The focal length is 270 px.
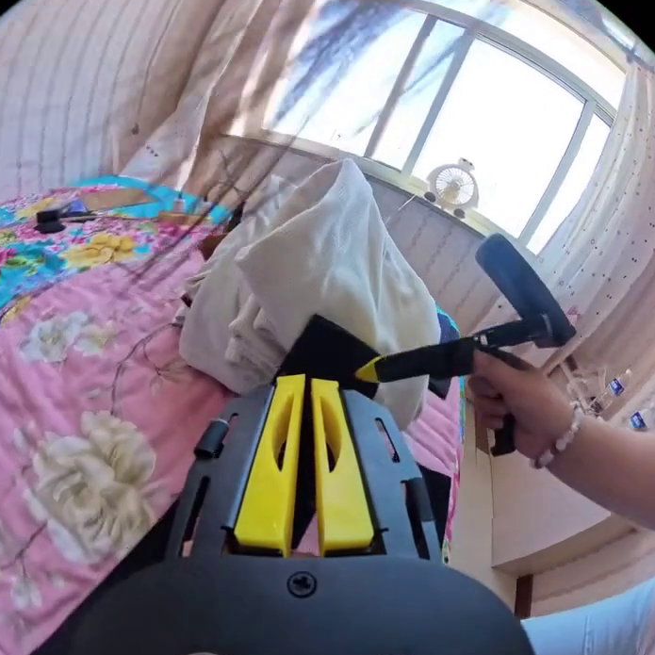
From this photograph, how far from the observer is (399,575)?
39 mm

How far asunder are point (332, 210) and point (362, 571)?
0.286m

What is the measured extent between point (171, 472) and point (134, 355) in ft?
0.657

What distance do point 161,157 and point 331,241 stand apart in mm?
1871

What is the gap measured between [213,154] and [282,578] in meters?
2.286

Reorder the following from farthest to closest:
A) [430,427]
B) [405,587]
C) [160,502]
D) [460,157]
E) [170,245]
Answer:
[460,157], [170,245], [430,427], [160,502], [405,587]

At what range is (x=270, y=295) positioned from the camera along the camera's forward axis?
0.807 feet

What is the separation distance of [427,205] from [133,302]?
1491 mm

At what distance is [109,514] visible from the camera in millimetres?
175

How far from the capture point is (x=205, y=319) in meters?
0.329

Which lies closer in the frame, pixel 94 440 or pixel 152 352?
pixel 94 440

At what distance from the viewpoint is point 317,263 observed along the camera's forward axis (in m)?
0.254

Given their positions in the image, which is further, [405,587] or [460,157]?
[460,157]

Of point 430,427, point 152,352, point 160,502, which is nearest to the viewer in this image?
point 160,502

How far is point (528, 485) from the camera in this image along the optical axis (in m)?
0.924

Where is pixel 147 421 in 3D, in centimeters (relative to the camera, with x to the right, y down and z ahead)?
(-23.2, 11.3, 27.7)

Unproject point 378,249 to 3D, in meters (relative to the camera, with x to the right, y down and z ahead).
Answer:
(0.068, -0.106, 0.352)

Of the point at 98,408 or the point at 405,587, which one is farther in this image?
the point at 98,408

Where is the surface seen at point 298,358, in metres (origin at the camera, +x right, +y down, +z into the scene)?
(-0.029, 0.030, 0.257)

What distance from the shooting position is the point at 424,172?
144.6cm

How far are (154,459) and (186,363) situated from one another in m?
0.164

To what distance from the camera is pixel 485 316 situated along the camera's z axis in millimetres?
1428

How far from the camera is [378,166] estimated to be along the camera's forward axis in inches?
59.08
